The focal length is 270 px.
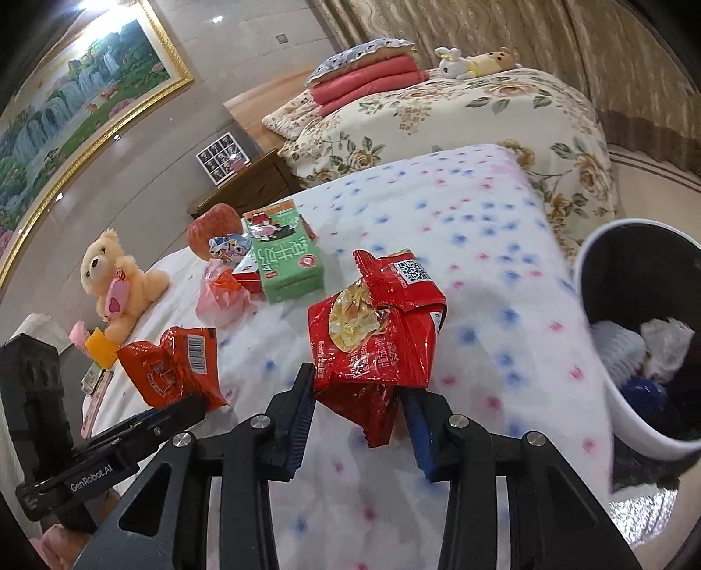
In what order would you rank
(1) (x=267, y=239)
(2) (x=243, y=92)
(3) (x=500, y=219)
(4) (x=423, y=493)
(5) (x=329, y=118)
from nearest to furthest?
(4) (x=423, y=493)
(3) (x=500, y=219)
(1) (x=267, y=239)
(5) (x=329, y=118)
(2) (x=243, y=92)

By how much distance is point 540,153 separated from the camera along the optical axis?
0.52m

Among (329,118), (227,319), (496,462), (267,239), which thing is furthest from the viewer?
(329,118)

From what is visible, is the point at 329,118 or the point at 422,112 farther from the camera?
the point at 329,118

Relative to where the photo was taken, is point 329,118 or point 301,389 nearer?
point 301,389

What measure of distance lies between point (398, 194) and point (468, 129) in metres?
0.62

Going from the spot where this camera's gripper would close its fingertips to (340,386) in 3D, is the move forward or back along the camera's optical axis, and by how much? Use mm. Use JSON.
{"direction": "back", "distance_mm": 26}

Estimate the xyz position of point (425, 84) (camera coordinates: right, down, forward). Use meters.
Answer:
(0.287, -0.904, 0.834)

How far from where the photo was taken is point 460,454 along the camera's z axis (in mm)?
65

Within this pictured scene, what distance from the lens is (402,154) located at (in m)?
0.86

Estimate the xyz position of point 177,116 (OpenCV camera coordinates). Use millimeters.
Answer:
(-1073, -1102, 1059)

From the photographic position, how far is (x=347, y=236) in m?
0.26

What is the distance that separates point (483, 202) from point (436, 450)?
8.10 inches

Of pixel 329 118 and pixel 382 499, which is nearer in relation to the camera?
pixel 382 499

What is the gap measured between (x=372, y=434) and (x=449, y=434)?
48 millimetres

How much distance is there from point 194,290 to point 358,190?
27.7 cm

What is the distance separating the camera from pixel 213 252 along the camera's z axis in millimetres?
303

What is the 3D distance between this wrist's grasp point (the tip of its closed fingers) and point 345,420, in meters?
0.03

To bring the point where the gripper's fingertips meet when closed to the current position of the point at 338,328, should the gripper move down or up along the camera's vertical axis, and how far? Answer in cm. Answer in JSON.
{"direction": "up", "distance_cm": 2.5}

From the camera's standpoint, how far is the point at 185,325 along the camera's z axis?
293mm

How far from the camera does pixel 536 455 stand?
0.06m

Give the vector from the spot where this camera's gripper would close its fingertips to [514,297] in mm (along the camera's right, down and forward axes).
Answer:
(90, -39, 8)

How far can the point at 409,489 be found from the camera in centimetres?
9.7

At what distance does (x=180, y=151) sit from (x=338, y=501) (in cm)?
178.5

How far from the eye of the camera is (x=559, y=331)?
111mm

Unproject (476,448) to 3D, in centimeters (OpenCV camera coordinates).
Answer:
(3.4, 4.2, 6.3)

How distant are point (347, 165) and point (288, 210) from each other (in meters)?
0.99
